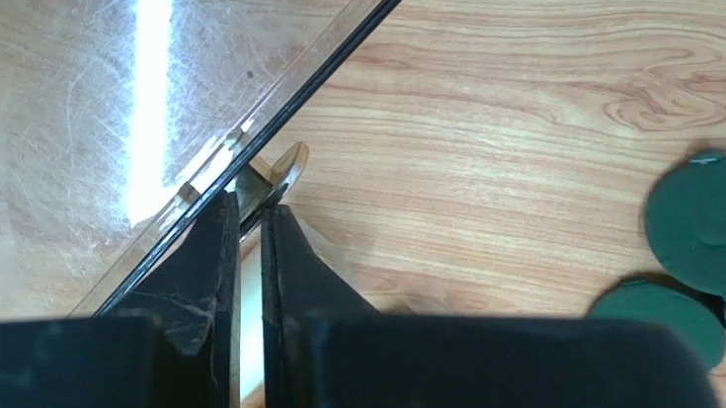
Give the 3D distance separating the point at (258, 46) and the point at (556, 154).
(1) 7.1 cm
(2) 13.2 cm
(3) 3.8 cm
Answer: (2) 13.2 cm
How far from the camera would you say the point at (556, 154) is?
(1) 55.4 cm
(2) 27.9 cm
(3) 110.1 cm
Answer: (2) 27.9 cm
How far is the point at (258, 46) from where the picture was taken?
(1) 12.8 cm
(2) 26.1 cm
Answer: (2) 26.1 cm
Give me the range from the camera to the point at (46, 6).
(1) 16.3 cm
(2) 61.1 cm
(3) 39.3 cm
(4) 25.3 cm
Answer: (4) 25.3 cm
